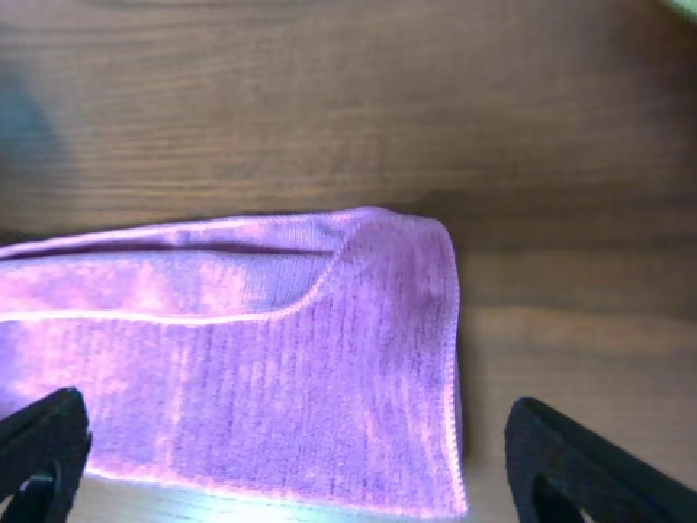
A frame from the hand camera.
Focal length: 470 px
how far till the fingertips are even with the purple cloth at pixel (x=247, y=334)
In mm, please.
Answer:
126
sideways move needed to align with the purple cloth? In mm, please.
Answer:
left 24
